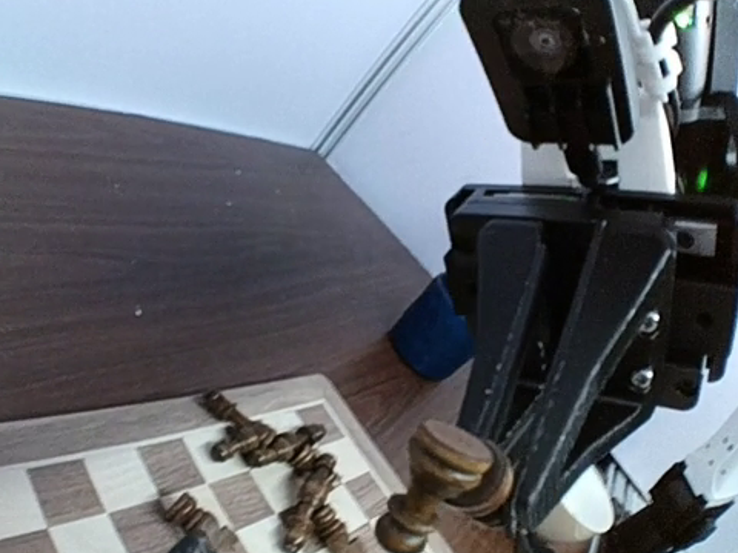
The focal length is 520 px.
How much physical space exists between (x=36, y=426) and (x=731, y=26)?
35.8 centimetres

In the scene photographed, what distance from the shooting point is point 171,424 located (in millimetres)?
263

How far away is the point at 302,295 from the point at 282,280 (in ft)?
0.081

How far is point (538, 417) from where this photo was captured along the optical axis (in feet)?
0.360

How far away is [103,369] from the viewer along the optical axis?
286 millimetres

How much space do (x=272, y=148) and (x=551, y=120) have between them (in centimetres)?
67.4

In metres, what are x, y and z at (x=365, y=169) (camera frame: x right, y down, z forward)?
(-0.006, -0.188, 0.898)

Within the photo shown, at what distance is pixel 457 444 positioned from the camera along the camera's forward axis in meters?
0.089

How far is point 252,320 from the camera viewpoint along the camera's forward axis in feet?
1.385

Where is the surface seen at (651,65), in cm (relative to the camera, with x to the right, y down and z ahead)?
(7.4, -5.6, 11.5)

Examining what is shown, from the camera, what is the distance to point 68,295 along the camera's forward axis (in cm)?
30.5

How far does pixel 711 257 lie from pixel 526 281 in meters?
0.062

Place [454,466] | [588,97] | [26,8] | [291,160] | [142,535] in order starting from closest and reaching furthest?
[454,466]
[588,97]
[142,535]
[26,8]
[291,160]

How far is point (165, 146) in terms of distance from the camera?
54.1cm

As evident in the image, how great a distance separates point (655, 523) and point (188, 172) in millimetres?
647

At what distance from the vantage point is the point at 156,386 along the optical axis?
304 mm

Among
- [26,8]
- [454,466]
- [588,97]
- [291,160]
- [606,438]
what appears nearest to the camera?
[454,466]

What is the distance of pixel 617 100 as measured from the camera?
108 mm

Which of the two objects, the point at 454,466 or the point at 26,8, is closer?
the point at 454,466

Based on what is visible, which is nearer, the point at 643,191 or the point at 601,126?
the point at 601,126

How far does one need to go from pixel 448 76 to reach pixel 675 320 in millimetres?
760

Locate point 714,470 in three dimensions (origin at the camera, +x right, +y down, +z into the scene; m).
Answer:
(0.351, 0.193, 0.420)
